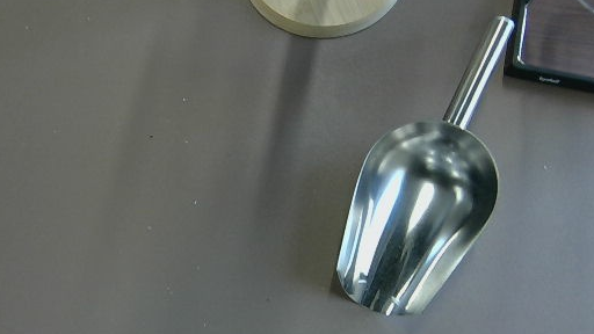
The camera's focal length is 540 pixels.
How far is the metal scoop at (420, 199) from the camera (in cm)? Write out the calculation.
True size ≈ 24.0 cm
Endpoints: (367, 306), (510, 20)
Size in the image = √((510 − 367)² + (306 − 20)²) = 320 px
Depth = focal length × true size ÷ size in the image = 540 × 24.0 ÷ 320 = 40.5 cm
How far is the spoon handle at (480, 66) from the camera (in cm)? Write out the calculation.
True size ≈ 9.1 cm
Endpoints: (453, 125), (504, 18)
Size in the image = √((504 − 453)² + (125 − 18)²) = 119 px
Depth = focal length × true size ÷ size in the image = 540 × 9.1 ÷ 119 = 41.3 cm
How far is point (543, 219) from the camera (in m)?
0.416
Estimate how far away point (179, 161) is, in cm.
45.3
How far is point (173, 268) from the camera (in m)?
0.429
